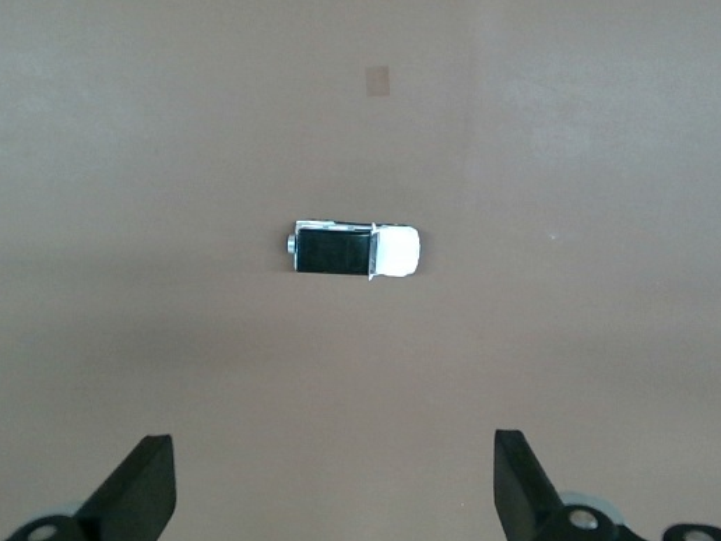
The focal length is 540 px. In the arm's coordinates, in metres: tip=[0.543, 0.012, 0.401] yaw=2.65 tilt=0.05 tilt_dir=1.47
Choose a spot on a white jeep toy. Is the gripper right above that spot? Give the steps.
White jeep toy: at (354, 249)
Where the gripper would land: (354, 252)
Gap right in the picture: about 0.001 m
Gap up in the picture: about 0.003 m
Picture right, in the arm's axes = (cos(yaw), sin(yaw)) = (cos(2.65), sin(2.65)) = (-0.882, 0.472)
Picture up, in the arm's axes = (-sin(yaw), cos(yaw)) = (-0.472, -0.882)
Move = gap right * picture right + gap up * picture up = 0.001 * (-0.882, 0.472) + 0.003 * (-0.472, -0.882) = (-0.002, -0.002) m
New position = tip + move = (0.543, 0.012) + (-0.002, -0.002) = (0.541, 0.010) m
Distance to move = sqrt((-0.002)^2 + (-0.002)^2) = 0.003 m
Lined up (within 0.02 m)? 0.003 < 0.02, so yes
